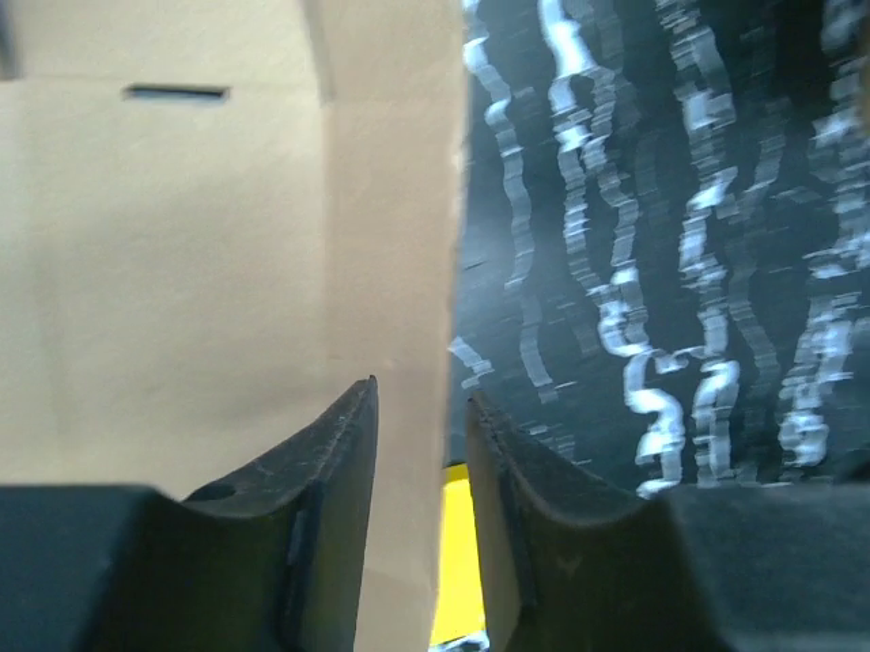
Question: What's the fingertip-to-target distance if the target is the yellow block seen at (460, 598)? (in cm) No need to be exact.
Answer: 15

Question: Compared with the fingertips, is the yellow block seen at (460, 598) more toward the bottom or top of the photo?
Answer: bottom

